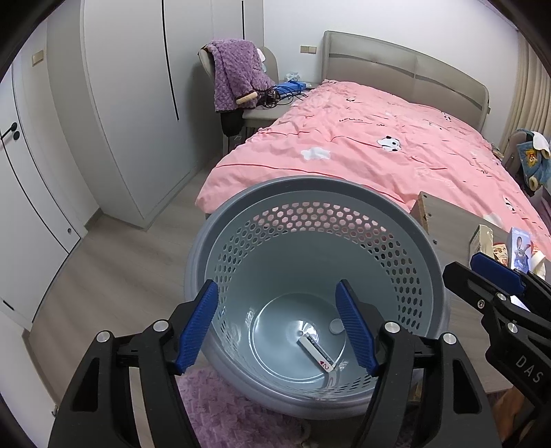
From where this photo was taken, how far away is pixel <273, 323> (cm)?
Looks like 37.4 centimeters.
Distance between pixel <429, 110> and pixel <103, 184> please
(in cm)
That's roughly 252.9 centimeters.
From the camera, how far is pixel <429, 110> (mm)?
About 1258 millimeters.
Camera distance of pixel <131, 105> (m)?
0.706 meters or so.
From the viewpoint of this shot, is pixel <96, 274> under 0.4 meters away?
No
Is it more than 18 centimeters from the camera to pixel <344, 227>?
Yes
